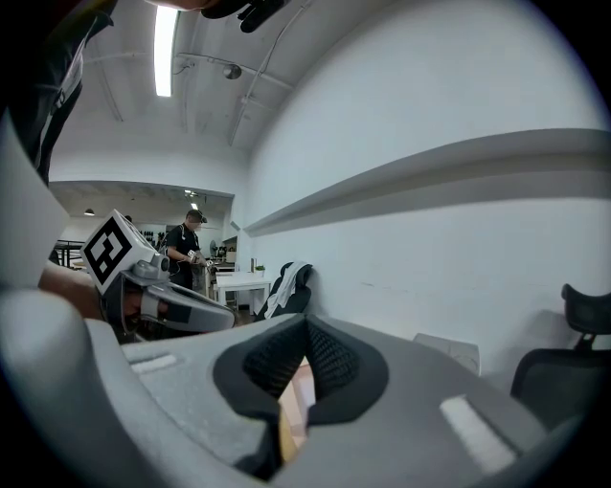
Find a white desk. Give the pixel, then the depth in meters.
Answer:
(237, 282), 1.571 meters

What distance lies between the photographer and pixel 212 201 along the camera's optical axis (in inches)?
214.10

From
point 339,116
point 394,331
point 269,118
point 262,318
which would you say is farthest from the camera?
point 269,118

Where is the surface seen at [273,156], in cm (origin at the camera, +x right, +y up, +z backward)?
(-38.8, 105.8, -157.0)

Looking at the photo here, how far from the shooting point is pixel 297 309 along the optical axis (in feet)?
2.745

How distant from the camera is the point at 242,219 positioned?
2687 mm

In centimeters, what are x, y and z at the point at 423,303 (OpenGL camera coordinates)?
(49.7, -25.3, -48.3)

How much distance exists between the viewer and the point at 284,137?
4.462 ft

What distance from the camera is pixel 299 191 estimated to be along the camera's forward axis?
1.017 m

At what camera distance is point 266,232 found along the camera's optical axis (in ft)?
6.486

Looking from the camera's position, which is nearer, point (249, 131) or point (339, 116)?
point (339, 116)

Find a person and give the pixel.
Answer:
(185,244)

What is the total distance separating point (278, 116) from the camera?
1.692 meters

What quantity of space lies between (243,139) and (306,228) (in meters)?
2.919

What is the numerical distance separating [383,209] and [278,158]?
127.8 centimetres

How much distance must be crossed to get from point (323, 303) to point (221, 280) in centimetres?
128.3

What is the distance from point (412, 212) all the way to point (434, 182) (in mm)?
168

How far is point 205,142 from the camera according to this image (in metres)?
2.357

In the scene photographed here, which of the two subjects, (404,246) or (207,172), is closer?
(404,246)
